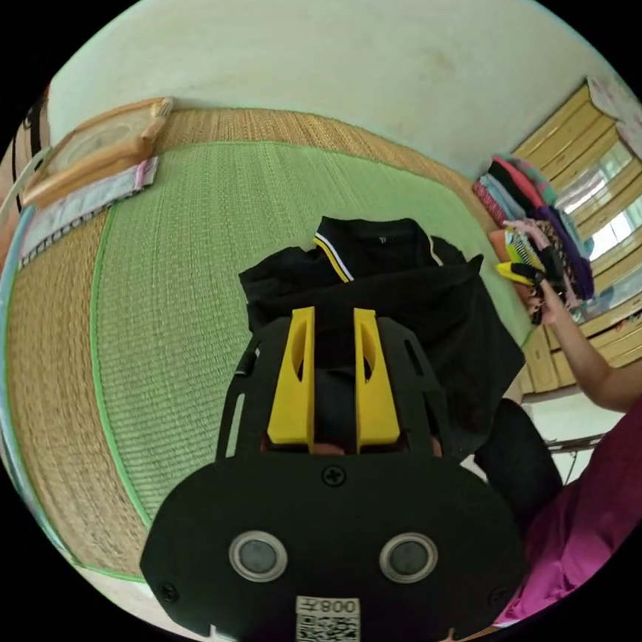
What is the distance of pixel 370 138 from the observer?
2.936 ft

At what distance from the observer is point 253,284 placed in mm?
369

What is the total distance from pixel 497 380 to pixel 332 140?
1141 millimetres

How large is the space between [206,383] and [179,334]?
98 mm

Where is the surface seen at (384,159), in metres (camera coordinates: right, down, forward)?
(0.310, -0.815, 0.836)

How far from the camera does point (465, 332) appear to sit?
51.3 cm

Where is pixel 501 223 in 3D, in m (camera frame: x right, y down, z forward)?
(1.447, -0.789, 1.175)

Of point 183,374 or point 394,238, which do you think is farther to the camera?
point 394,238

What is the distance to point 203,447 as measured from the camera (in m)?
0.27

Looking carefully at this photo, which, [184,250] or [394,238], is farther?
[394,238]

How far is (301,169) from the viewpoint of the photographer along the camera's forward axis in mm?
571

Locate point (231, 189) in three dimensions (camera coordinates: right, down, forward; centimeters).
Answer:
(-23.7, -33.9, 45.5)

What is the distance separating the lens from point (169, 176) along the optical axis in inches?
15.80

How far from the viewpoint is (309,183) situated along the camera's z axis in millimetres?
558

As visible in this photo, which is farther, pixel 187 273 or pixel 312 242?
pixel 312 242

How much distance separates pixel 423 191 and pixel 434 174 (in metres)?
0.46

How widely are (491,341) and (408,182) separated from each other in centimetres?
79.8

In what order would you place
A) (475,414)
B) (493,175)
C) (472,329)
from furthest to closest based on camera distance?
(493,175), (472,329), (475,414)

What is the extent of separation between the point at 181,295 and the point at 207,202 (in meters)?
0.25

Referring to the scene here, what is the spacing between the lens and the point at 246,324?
36.7cm

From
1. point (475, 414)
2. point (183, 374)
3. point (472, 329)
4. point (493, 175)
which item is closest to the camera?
point (183, 374)

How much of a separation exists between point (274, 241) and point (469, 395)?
60.9cm

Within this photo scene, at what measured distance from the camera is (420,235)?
0.57 meters
